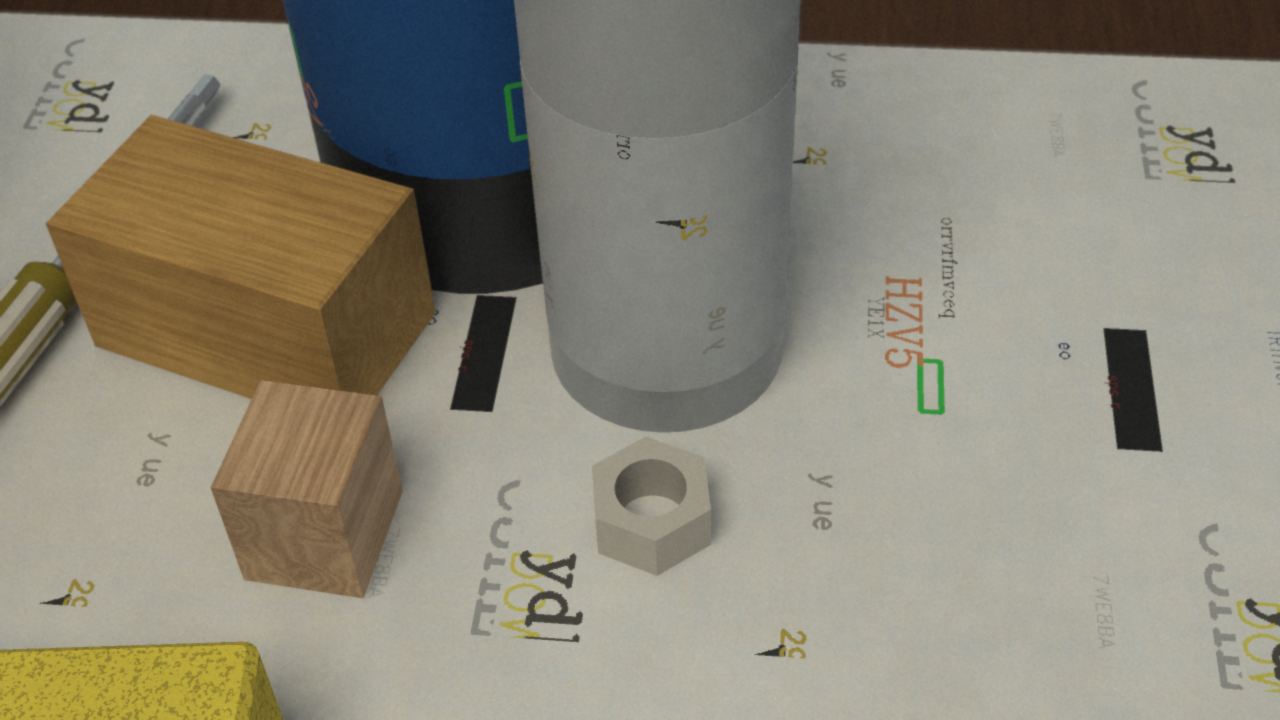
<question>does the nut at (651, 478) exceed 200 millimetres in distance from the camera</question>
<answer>Yes</answer>
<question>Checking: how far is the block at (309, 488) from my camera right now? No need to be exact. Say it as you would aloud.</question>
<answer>Three hundred forty-nine millimetres</answer>
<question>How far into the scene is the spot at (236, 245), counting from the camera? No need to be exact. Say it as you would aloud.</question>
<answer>Three hundred eighty-five millimetres</answer>
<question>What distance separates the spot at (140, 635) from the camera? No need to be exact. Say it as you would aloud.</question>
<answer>Three hundred sixty-seven millimetres</answer>
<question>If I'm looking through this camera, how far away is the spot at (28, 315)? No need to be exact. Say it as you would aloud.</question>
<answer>Four hundred fourteen millimetres</answer>
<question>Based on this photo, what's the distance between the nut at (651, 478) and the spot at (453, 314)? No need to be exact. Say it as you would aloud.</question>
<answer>Seventy-nine millimetres</answer>
